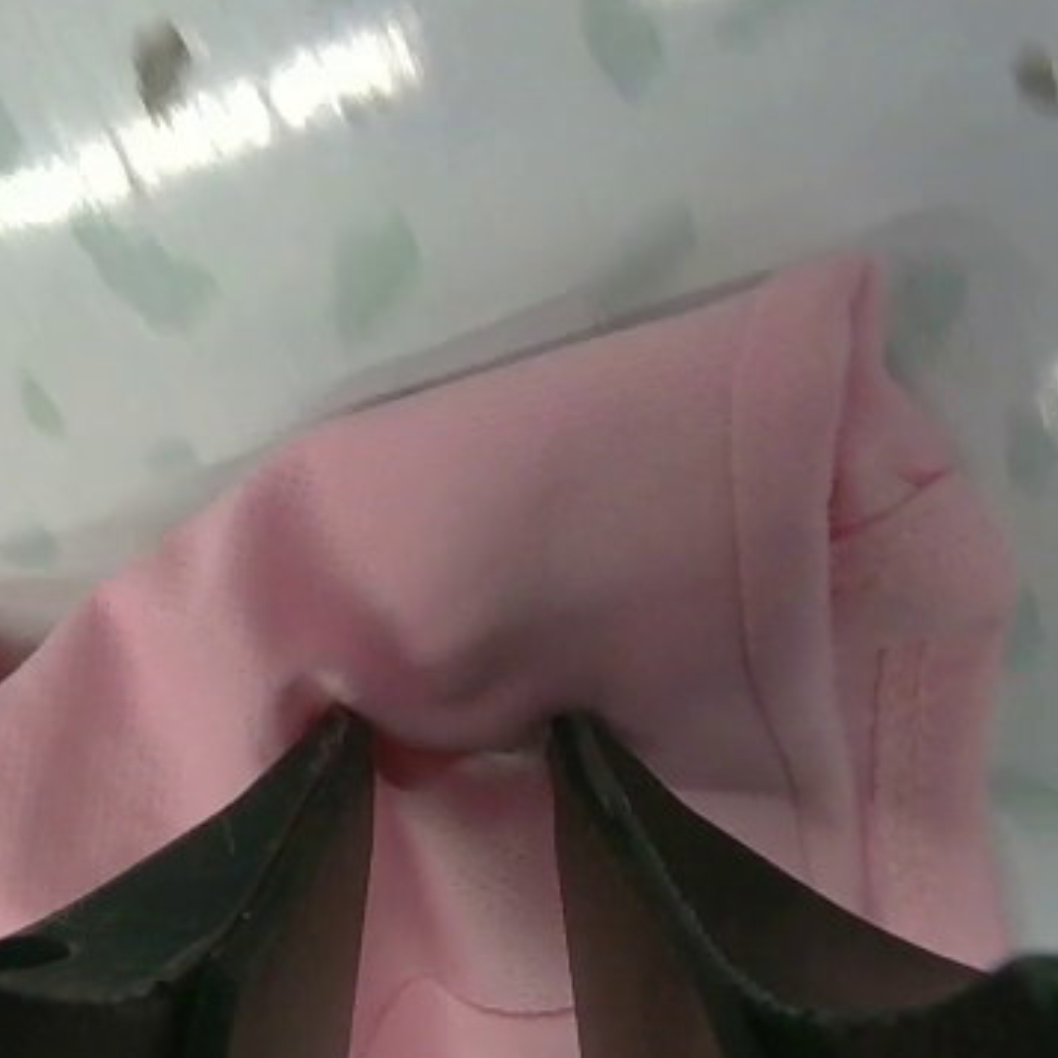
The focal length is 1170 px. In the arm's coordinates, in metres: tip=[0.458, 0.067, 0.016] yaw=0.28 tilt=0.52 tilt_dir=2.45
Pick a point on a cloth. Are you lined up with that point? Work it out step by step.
Cloth: at (478, 549)
Spot straight below the gripper: (460, 736)
Offset right in the image: about 0.004 m
Offset up in the image: about 0.027 m
Image right, in the arm's axes = (cos(yaw), sin(yaw)) = (cos(0.28), sin(0.28)) = (0.961, 0.276)
Image up, in the arm's axes = (-sin(yaw), cos(yaw)) = (-0.276, 0.961)
Move = offset right * image right + offset up * image up = 0.004 * (0.961, 0.276) + 0.027 * (-0.276, 0.961) = (-0.004, 0.027) m
Goal = tip + move = (0.458, 0.067) + (-0.004, 0.027) = (0.454, 0.094) m
Distance to move = sqrt((-0.004)^2 + 0.027^2) = 0.027 m
Lined up (within 0.02 m)? 0.027 >= 0.02, so no
